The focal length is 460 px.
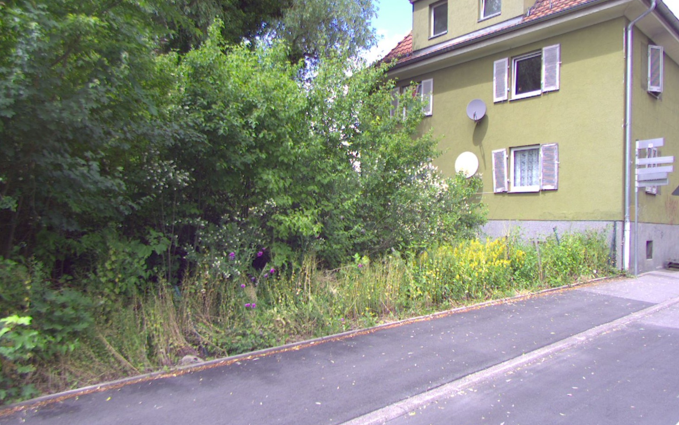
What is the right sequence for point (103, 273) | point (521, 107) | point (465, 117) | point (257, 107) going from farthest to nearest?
point (465, 117) → point (521, 107) → point (257, 107) → point (103, 273)

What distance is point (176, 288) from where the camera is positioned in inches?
254

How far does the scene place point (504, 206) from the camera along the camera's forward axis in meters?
14.5

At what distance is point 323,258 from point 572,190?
345 inches

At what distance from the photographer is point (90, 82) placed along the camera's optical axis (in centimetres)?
403

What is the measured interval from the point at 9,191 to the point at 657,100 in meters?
15.8

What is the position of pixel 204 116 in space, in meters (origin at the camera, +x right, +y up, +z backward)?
(-1.71, 1.16, -5.81)

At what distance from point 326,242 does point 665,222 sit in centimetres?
1238

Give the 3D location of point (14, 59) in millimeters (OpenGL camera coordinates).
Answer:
(-2490, 1122, -3477)

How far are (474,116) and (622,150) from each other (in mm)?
4299

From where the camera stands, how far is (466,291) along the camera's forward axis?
7.79 m

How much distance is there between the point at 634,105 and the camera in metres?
12.5

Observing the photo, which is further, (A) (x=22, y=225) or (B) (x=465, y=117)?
(B) (x=465, y=117)

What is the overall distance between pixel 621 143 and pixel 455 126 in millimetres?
5119

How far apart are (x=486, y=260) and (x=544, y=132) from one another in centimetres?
688

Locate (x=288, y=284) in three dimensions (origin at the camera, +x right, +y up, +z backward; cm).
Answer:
(-72, -97, -639)

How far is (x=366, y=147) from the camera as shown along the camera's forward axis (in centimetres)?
862

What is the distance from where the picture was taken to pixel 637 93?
12.6m

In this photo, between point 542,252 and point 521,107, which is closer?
point 542,252

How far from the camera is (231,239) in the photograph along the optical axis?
5.81 m

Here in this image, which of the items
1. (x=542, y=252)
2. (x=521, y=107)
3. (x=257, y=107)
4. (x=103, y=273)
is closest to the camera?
(x=103, y=273)

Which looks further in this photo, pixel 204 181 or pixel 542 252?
pixel 542 252

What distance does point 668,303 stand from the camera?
8.46 meters
